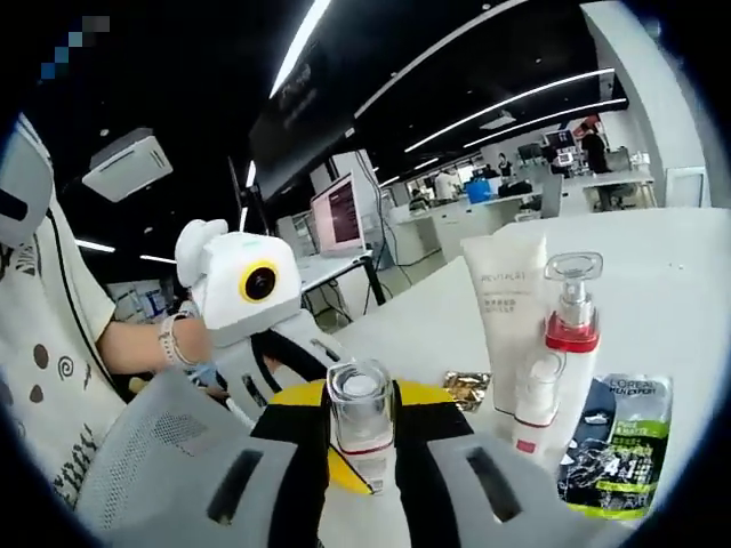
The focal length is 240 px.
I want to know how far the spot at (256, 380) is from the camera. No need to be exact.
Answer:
0.13 m.
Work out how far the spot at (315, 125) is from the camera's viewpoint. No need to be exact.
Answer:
0.56 m.
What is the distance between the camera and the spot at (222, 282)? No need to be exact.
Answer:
0.12 m.
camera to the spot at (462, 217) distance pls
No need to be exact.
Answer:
2.64 m.
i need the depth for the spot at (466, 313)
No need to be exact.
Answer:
0.42 m.
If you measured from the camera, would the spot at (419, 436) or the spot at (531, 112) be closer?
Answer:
The spot at (419, 436).
